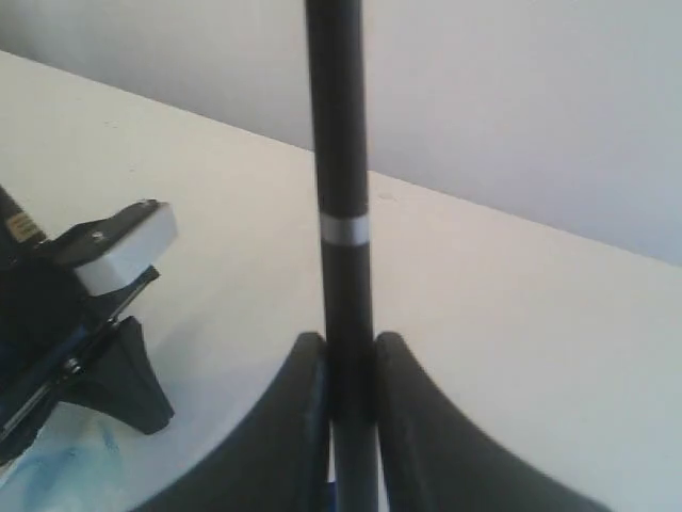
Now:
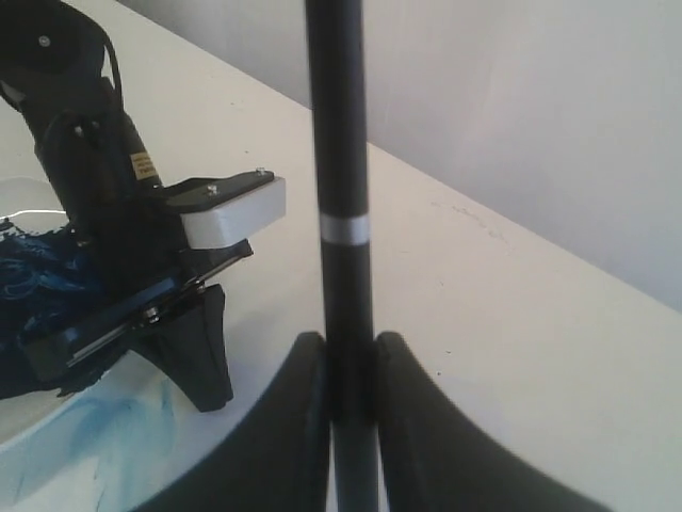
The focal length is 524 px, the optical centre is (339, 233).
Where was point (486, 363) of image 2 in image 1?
[397, 318]
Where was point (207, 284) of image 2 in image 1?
[120, 319]
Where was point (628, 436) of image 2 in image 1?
[523, 348]
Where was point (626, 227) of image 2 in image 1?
[494, 165]
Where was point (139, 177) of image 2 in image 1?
[21, 240]
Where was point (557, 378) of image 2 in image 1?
[459, 314]
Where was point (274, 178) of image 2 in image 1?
[158, 205]
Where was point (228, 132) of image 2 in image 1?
[107, 154]
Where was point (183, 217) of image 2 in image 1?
[76, 270]
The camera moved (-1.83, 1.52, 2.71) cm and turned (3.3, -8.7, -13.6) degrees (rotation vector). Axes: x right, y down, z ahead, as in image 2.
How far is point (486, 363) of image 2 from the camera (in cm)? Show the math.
Same point in image 1: (397, 318)
Lens distortion: small
Corrected for the turn = (397, 318) rotated by (-3.3, 8.7, 13.6) degrees = (454, 373)
Parallax in x = 454 - 486 = -32 px
Pixels from centre = 454 - 339 = 115 px
Depth = (focal length * move right - pixels from centre * move ahead) / parallax = (524 * (-1.83) - 115 * 2.71) / (-32) = (-958.92 - 311.65) / (-32) = -1270.57 / (-32) = 39.7 cm
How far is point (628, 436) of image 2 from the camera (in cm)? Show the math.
Same point in image 1: (523, 348)
Lens distortion: small
Corrected for the turn = (523, 348) rotated by (-3.3, 8.7, 13.6) degrees = (582, 442)
Parallax in x = 582 - 628 = -46 px
Pixels from centre = 582 - 339 = 243 px
Depth = (focal length * move right - pixels from centre * move ahead) / parallax = (524 * (-1.83) - 243 * 2.71) / (-46) = (-958.92 - 658.53) / (-46) = -1617.45 / (-46) = 35.2 cm
